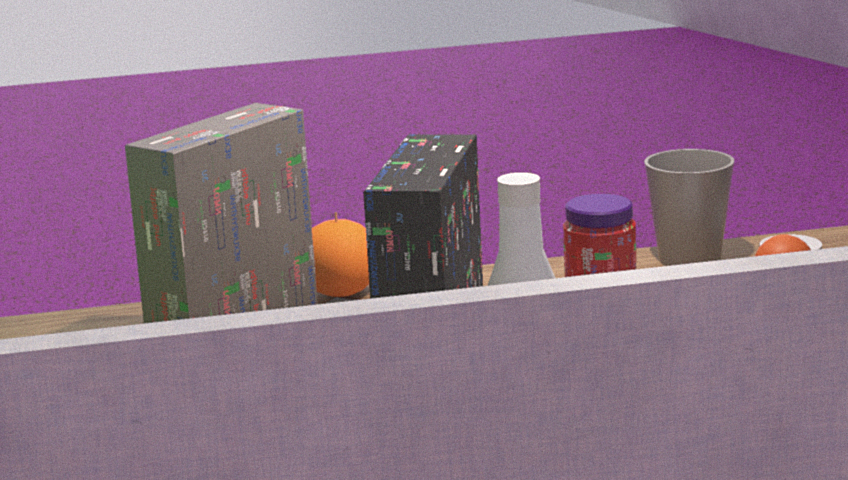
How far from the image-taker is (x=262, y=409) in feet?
2.84

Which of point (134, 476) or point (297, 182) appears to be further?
point (297, 182)

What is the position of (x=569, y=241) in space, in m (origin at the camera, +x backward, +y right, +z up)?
(-1.596, 0.130, -0.001)

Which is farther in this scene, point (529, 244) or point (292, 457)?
point (529, 244)

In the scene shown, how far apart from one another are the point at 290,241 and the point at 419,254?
339mm

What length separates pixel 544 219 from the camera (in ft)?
13.58

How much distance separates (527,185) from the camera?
126.6cm

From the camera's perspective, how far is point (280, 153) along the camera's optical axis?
5.215 feet

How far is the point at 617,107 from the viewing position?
16.767 feet

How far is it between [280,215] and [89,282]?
2.35 meters

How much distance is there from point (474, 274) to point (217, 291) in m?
0.25

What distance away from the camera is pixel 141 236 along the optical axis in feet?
5.04

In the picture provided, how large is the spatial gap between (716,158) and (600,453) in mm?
929

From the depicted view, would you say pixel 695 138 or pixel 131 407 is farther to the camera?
pixel 695 138

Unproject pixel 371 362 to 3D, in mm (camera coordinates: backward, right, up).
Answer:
(-867, -25, -59)

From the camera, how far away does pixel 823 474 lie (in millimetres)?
932

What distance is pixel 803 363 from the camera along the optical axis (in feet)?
2.99
